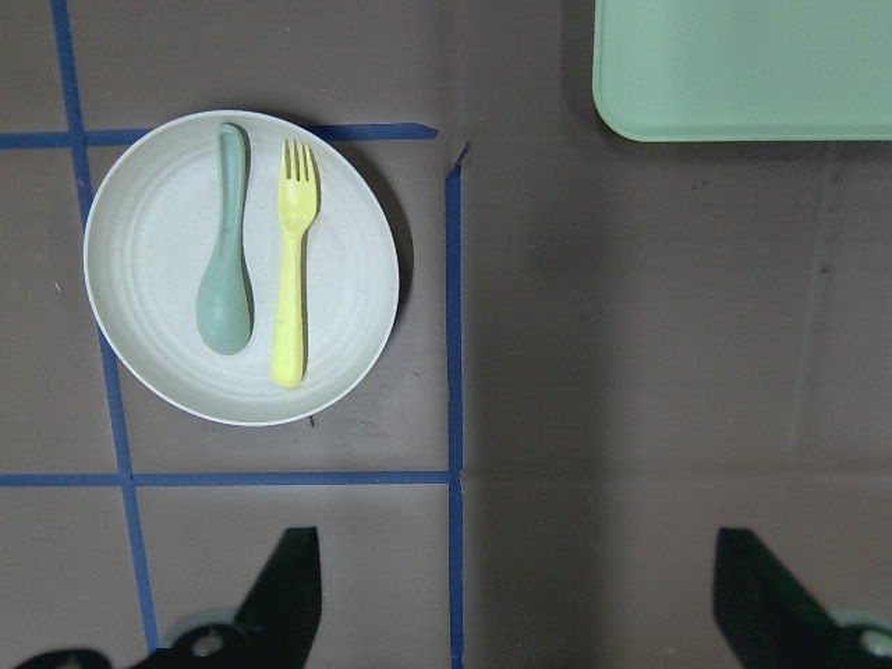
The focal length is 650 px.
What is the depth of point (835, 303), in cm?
44.1
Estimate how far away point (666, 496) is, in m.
0.478
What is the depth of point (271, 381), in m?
0.457
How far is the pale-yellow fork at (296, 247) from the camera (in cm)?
43.2
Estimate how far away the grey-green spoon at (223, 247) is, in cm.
43.0
